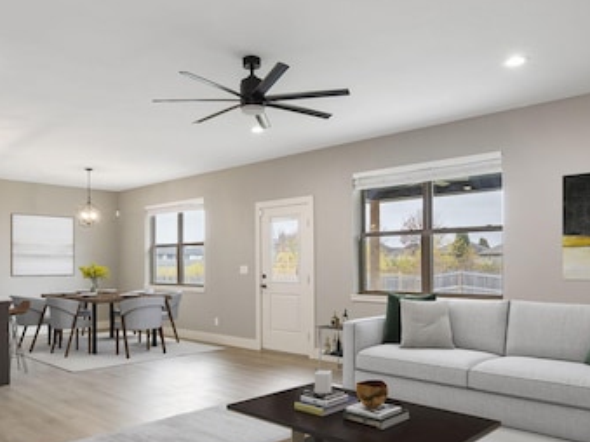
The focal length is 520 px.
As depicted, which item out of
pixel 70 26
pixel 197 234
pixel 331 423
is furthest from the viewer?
pixel 197 234

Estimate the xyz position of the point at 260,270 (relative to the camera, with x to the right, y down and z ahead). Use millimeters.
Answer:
(-491, 712, 7263)

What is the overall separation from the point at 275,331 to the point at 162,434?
11.8 feet

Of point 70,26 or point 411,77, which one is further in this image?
point 411,77

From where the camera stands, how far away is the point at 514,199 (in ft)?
16.4

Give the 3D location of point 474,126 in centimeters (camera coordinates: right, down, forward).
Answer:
(177, -92, 533)

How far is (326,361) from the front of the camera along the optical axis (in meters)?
6.19

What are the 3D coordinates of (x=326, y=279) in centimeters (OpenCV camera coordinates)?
(38, 74, 642)

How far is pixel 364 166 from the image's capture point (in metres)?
6.17

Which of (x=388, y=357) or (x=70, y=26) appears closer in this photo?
(x=70, y=26)

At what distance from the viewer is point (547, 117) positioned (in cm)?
484

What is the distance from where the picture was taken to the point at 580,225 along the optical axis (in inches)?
180

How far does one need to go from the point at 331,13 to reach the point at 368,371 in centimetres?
281

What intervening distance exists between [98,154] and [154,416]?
13.3 feet

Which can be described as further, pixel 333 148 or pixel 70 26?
pixel 333 148

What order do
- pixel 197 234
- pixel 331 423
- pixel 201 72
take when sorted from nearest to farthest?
1. pixel 331 423
2. pixel 201 72
3. pixel 197 234

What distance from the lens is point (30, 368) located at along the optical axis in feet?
18.7

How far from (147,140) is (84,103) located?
1.37 m

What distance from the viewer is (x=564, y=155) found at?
471 centimetres

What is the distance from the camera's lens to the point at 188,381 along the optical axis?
5096 millimetres

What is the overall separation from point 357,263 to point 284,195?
4.77ft

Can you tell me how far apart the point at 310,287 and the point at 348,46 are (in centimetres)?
357

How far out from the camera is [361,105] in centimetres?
491
